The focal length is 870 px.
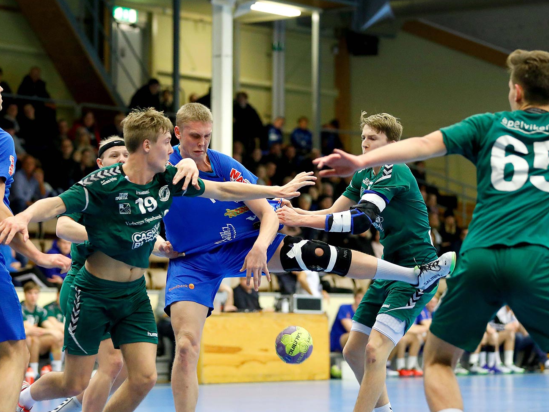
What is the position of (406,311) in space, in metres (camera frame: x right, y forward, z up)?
(0.89, 5.87, -0.71)

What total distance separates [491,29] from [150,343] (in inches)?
896

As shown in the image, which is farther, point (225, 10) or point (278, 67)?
point (278, 67)

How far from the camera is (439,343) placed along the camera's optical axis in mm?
4030

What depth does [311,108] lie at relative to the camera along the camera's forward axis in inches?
1063

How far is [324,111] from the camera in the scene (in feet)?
89.0

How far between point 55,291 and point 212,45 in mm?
5020

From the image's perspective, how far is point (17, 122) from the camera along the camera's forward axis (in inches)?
679

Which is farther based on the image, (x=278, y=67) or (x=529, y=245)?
(x=278, y=67)

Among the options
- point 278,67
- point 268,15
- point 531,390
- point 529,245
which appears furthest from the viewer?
point 278,67

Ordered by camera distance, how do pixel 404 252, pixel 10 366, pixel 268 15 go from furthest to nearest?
pixel 268 15
pixel 404 252
pixel 10 366

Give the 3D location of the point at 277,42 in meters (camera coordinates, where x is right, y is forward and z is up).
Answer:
(0.10, 25.33, 4.75)

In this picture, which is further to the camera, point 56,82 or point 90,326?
point 56,82

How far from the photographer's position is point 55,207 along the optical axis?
4.66 m

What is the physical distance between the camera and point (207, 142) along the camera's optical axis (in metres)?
5.92

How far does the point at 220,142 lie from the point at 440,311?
1097 cm

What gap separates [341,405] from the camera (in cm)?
973

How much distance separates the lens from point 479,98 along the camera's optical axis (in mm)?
27276

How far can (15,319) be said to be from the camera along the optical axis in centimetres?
474

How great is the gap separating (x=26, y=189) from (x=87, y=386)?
9720 mm

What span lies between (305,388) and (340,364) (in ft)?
8.96

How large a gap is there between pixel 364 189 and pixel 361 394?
141 cm

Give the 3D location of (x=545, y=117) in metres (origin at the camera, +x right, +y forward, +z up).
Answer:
(1.25, 4.02, 0.41)
